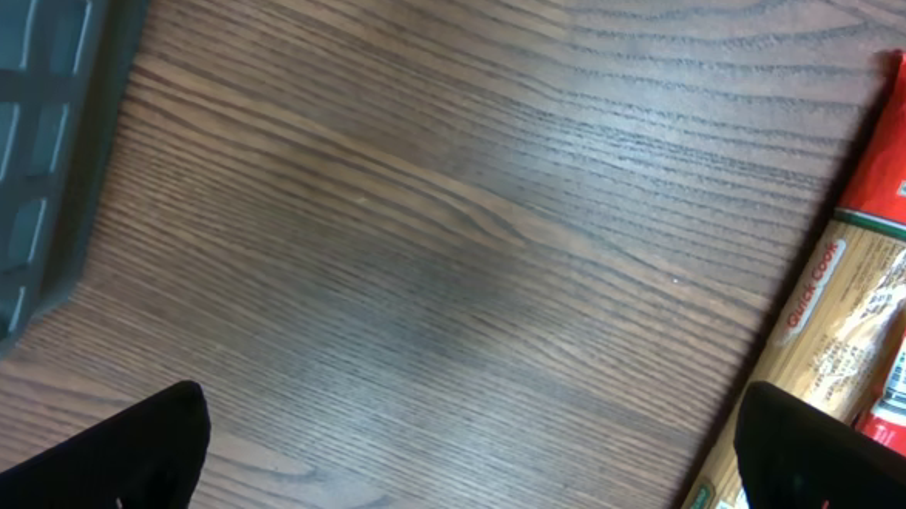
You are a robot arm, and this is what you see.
Q1. how far till the fingertips are even with the package near (889, 232)
1. 10.6 cm
2. 16.3 cm
A1. 1

